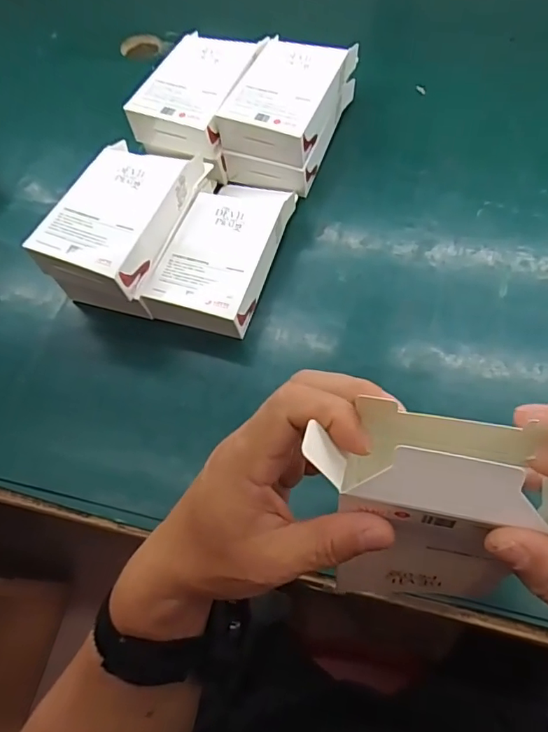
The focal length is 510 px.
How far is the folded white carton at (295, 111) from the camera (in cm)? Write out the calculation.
Edge pixels: (223, 148), (357, 44)
Actual size ≈ 18.5 cm
Size in the image = √((357 − 223)² + (148 − 44)²) = 170 px
Depth = focal length × actual size ÷ size in the image = 510 × 18.5 ÷ 170 = 55.5 cm
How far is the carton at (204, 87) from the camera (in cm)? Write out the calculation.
Edge pixels: (135, 138), (268, 38)
Actual size ≈ 18.4 cm
Size in the image = √((268 − 135)² + (138 − 38)²) = 166 px
Depth = focal length × actual size ÷ size in the image = 510 × 18.4 ÷ 166 = 56.5 cm
